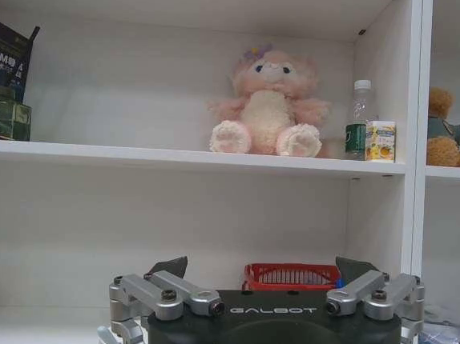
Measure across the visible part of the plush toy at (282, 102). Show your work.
Actual span ≈ 20.5 cm
Edges: (228, 99), (329, 105)
Span in the image = √((329 − 228)² + (105 − 99)²) = 101 px
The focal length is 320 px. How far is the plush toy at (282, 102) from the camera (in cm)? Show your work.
Distance = focal length × actual span ÷ span in the image = 320 × 20.5 ÷ 101 = 65.0 cm
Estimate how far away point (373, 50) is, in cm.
67.1
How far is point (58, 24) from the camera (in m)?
0.71
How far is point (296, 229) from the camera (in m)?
0.76
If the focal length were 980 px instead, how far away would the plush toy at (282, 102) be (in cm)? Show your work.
Distance = focal length × actual span ÷ span in the image = 980 × 20.5 ÷ 101 = 198.9 cm
